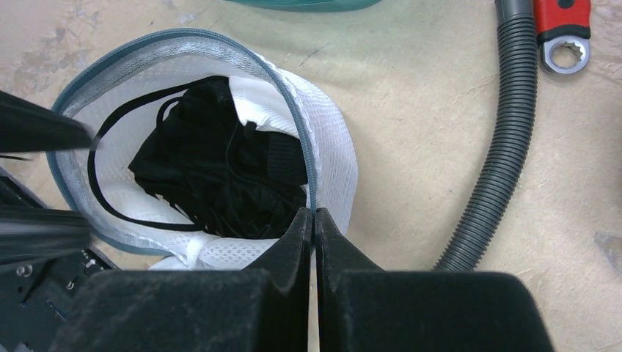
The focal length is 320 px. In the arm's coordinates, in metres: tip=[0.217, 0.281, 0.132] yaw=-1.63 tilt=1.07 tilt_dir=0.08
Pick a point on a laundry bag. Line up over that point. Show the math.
Laundry bag: pixel (175, 56)
Where the gripper would land: (351, 221)
Error right in the picture: about -0.067 m
Error up in the picture: about 0.077 m
Picture right, in the arm's axes = (cos(yaw), sin(yaw)) = (cos(-1.63), sin(-1.63)) = (-0.059, -0.998)
Picture up, in the arm's axes = (-sin(yaw), cos(yaw)) = (0.998, -0.059)
Move = error right * picture right + error up * picture up = -0.067 * (-0.059, -0.998) + 0.077 * (0.998, -0.059) = (0.081, 0.062) m
Target = tip + move = (0.217, 0.281) + (0.081, 0.062) = (0.298, 0.343) m
Distance to move = sqrt(0.081^2 + 0.062^2) = 0.102 m
Lined up before moving (within 0.02 m)? 0.102 >= 0.02, so no
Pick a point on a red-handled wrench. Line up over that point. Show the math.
Red-handled wrench: pixel (554, 34)
Where the gripper would land: (351, 221)
Error right in the picture: about 0.157 m
Error up in the picture: about 0.137 m
Picture right, in the arm's axes = (cos(yaw), sin(yaw)) = (cos(-1.63), sin(-1.63)) = (-0.059, -0.998)
Picture up, in the arm's axes = (-sin(yaw), cos(yaw)) = (0.998, -0.059)
Move = error right * picture right + error up * picture up = 0.157 * (-0.059, -0.998) + 0.137 * (0.998, -0.059) = (0.127, -0.165) m
Target = tip + move = (0.217, 0.281) + (0.127, -0.165) = (0.344, 0.116) m
Distance to move = sqrt(0.127^2 + (-0.165)^2) = 0.208 m
Lined up before moving (within 0.02 m)? 0.208 >= 0.02, so no
